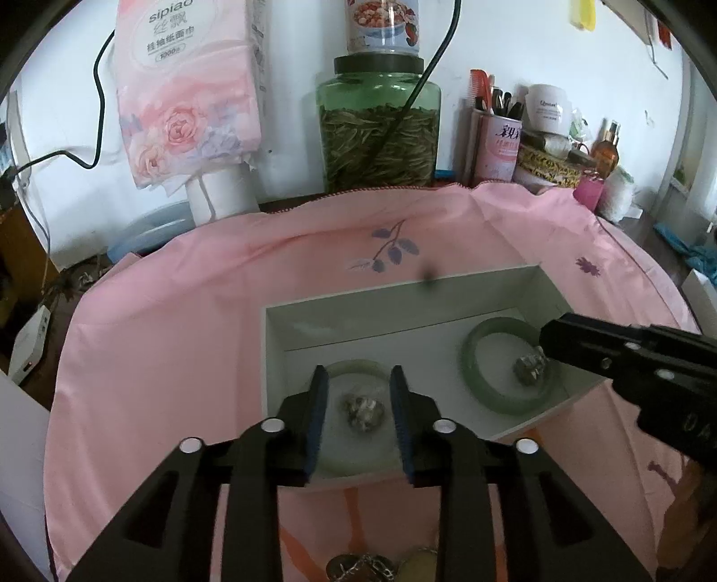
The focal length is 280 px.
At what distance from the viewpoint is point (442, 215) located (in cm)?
27.1

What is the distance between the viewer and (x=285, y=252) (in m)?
0.219

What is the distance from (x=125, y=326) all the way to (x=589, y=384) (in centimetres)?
36.4

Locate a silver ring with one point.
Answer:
(364, 411)

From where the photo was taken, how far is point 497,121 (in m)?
0.233

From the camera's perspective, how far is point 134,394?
14.6 cm

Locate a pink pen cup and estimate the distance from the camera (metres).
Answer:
[495, 143], 0.253 metres

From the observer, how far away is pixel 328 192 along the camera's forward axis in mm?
276

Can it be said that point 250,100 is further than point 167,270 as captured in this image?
No

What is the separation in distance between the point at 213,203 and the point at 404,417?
24.4 cm

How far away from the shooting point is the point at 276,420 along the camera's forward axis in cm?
8.0

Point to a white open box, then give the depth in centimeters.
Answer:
(403, 308), 16.6 centimeters

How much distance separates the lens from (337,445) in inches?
5.31

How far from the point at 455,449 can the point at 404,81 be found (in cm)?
25.7

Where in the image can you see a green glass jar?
(379, 134)

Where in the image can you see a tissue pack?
(188, 90)

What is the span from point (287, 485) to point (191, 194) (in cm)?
25.9

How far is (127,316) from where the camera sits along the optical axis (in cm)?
19.2

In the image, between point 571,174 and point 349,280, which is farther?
point 571,174

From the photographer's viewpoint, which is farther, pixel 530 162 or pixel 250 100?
pixel 530 162

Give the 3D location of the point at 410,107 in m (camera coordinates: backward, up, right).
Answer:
(-0.185, 0.166, 0.042)

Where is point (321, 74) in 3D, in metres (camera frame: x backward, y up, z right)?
(-0.220, 0.250, -0.042)
